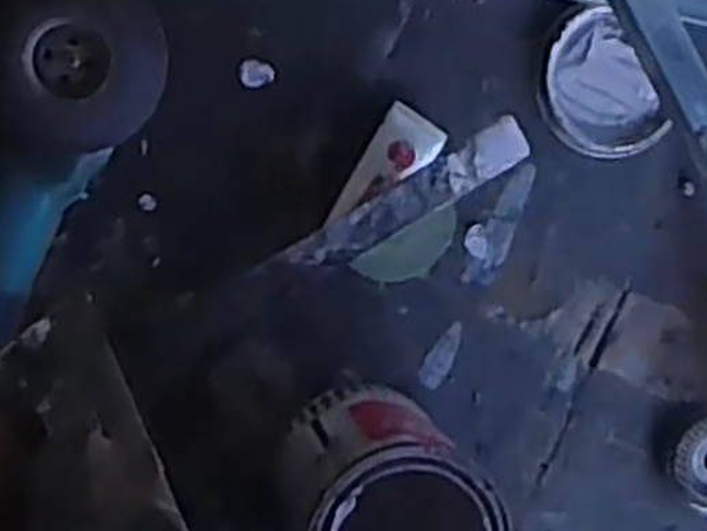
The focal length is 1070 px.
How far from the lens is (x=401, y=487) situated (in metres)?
0.65

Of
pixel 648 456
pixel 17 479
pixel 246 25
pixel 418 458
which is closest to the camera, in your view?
pixel 17 479

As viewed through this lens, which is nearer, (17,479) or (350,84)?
(17,479)

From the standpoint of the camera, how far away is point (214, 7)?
24.18 inches

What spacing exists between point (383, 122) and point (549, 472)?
0.25 meters

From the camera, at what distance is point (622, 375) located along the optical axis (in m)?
0.70

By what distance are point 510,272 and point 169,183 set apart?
21.9 centimetres

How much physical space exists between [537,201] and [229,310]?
0.20m

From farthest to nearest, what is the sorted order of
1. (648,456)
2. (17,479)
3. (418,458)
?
(648,456) > (418,458) > (17,479)

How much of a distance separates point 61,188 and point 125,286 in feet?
0.28

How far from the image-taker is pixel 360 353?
668 millimetres

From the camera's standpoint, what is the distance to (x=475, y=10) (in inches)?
25.30

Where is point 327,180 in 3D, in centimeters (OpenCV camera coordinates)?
(-1.6, -5.2, 64.8)

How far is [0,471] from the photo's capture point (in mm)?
396

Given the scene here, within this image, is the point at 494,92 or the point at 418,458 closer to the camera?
the point at 418,458

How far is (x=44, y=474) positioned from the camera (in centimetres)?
40.6

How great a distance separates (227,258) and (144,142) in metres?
0.09

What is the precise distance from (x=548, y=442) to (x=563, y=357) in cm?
5.4

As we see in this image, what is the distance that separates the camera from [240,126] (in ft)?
2.07

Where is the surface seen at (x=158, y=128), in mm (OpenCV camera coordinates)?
(-114, -80, 621)

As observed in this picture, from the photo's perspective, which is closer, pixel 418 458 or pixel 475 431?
pixel 418 458

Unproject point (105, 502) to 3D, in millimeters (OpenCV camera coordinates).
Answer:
(-90, 85, 393)

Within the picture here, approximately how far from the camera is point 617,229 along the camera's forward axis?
2.234ft
